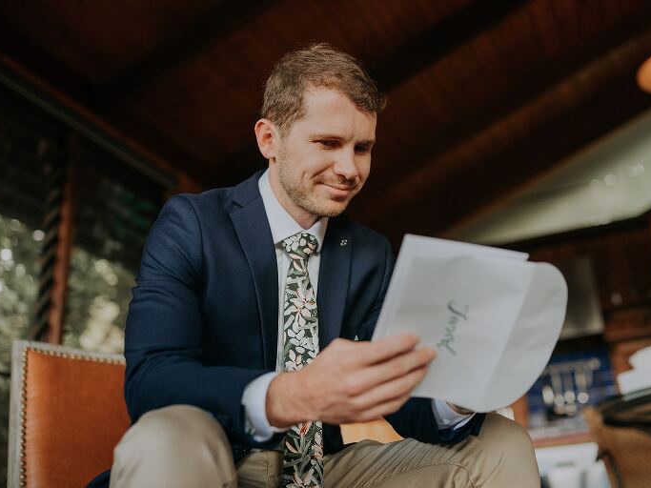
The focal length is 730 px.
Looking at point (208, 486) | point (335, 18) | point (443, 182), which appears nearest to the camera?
point (208, 486)

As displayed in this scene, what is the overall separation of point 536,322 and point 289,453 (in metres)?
0.43

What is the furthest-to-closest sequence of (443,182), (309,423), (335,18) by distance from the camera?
(443,182) > (335,18) > (309,423)

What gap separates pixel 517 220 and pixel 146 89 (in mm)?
3916

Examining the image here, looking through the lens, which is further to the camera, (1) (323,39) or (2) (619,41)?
(2) (619,41)

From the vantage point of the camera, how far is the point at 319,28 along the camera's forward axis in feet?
12.7

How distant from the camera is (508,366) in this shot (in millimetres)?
917

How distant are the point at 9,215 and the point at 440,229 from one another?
421 cm

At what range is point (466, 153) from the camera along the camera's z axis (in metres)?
5.90

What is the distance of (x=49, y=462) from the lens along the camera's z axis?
1.24 m

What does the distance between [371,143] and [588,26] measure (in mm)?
4264

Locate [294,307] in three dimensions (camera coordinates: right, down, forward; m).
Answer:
(-0.05, 0.11, 1.23)

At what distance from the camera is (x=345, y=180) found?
127cm

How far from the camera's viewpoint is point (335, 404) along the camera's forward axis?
81 centimetres

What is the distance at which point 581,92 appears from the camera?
578 centimetres

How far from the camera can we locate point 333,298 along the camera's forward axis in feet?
4.20

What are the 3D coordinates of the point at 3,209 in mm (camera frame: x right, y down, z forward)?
(-1426, -154, 3256)

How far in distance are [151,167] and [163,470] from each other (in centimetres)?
359

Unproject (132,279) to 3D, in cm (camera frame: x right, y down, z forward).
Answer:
(-107, 20, 406)

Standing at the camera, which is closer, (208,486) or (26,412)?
(208,486)

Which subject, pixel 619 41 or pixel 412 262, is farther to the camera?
pixel 619 41

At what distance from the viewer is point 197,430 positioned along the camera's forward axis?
819mm

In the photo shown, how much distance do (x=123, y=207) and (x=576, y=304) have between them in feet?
12.0
